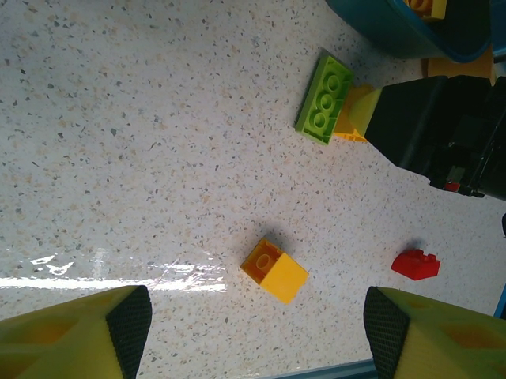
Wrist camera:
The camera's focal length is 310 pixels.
Prompt: For my lab report, what is the width of the red lego at (417,264), in cm?
Response: 5.0

Prompt: Between the loose orange-yellow lego at (274,271) and the red lego at (417,264), which is nearer the lens?
Response: loose orange-yellow lego

Prompt: The red lego at (417,264) and the loose orange-yellow lego at (274,271): distance, in cm?
Response: 21.0

